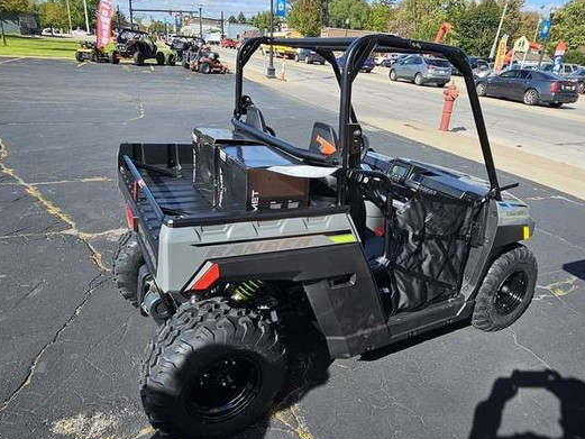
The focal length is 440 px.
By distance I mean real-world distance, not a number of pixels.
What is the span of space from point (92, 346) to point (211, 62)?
2204 cm

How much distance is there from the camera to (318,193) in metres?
2.67

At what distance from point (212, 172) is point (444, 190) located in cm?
156

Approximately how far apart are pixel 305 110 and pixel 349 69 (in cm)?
1144

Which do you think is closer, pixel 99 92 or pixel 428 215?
pixel 428 215

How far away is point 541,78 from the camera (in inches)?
699

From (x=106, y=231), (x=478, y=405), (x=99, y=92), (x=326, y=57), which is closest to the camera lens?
(x=478, y=405)

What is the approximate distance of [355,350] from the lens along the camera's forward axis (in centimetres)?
238

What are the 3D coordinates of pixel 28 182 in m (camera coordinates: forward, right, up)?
(5.74, -3.30, 0.48)

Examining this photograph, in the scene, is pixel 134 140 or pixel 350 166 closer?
pixel 350 166

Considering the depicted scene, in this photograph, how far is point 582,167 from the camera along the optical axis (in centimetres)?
823

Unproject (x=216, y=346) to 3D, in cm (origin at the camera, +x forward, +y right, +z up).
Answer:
(204, -34, -56)

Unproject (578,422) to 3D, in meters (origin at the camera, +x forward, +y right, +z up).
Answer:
(2.44, 1.61, -1.13)

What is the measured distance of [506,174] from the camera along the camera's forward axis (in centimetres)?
742

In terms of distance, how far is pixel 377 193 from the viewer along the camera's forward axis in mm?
2505

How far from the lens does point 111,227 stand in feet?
15.1

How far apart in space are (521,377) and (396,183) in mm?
1467

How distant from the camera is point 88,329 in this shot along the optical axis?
307cm

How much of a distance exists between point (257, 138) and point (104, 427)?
183 cm

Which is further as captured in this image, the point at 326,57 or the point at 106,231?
the point at 106,231

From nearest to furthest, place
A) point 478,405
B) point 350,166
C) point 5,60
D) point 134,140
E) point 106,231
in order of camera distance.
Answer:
point 350,166, point 478,405, point 106,231, point 134,140, point 5,60

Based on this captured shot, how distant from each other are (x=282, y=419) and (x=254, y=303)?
629 millimetres

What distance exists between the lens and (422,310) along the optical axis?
2.69 m
